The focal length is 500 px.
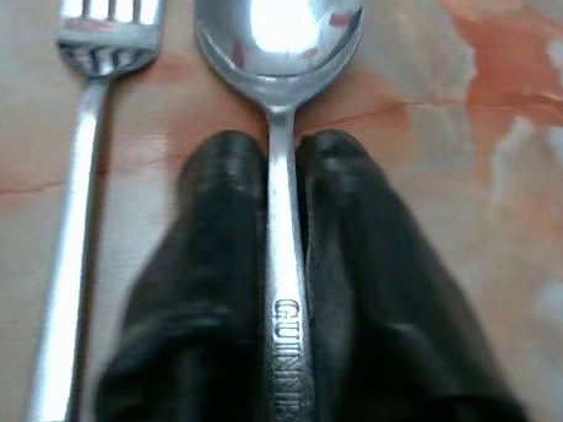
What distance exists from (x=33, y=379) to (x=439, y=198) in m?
0.090

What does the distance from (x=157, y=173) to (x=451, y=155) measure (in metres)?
0.071

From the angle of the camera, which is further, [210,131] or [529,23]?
[529,23]

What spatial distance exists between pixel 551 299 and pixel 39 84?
4.74 inches

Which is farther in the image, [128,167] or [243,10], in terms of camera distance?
[243,10]

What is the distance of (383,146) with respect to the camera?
118mm

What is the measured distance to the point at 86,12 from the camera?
11.7 centimetres

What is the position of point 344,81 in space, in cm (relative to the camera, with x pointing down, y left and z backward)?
(-3.2, -1.5, -12.5)

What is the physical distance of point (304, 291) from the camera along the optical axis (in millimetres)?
89

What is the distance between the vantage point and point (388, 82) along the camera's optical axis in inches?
5.12

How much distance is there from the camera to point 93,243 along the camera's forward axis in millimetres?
89

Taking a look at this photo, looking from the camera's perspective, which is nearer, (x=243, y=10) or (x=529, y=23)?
(x=243, y=10)

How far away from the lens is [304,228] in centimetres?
10.1

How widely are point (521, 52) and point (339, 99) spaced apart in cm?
7.2

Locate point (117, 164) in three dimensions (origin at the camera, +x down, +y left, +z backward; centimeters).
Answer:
(-0.9, 3.4, -9.9)

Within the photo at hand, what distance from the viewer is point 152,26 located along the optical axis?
0.118m

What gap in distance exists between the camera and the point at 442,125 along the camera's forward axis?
0.127m

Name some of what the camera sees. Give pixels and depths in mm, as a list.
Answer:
- fork (107, 10): 118 mm
